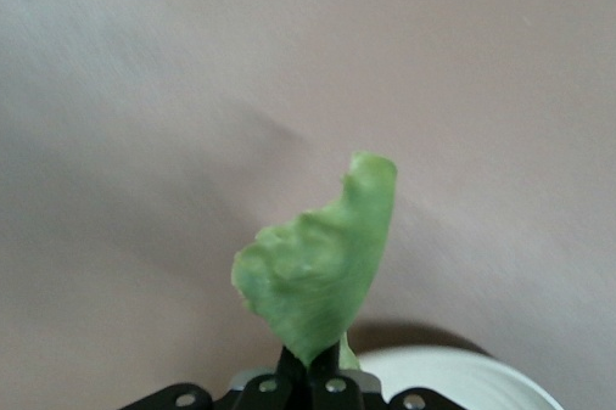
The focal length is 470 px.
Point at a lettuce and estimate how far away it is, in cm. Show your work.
Pixel: (317, 271)
Edges: (264, 319), (394, 198)
Span in the image = √((394 − 264)² + (319 − 198)²) = 178 px
Real span ≈ 5.3 cm
Distance = focal length × real span ÷ span in the image = 470 × 5.3 ÷ 178 = 14.0 cm
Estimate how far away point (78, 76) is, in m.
0.213
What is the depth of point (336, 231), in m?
0.137
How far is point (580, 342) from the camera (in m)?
0.251
